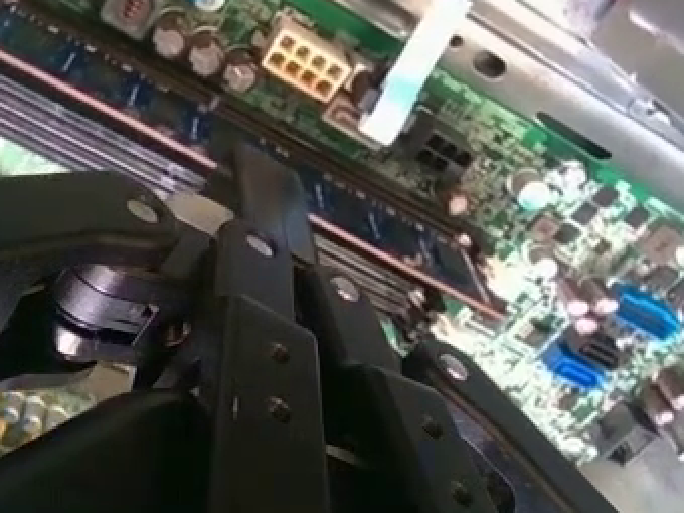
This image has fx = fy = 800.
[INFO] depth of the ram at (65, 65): 15.5 centimetres
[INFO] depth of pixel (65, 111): 18.2 centimetres
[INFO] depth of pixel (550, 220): 22.1 centimetres
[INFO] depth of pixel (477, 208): 21.8 centimetres
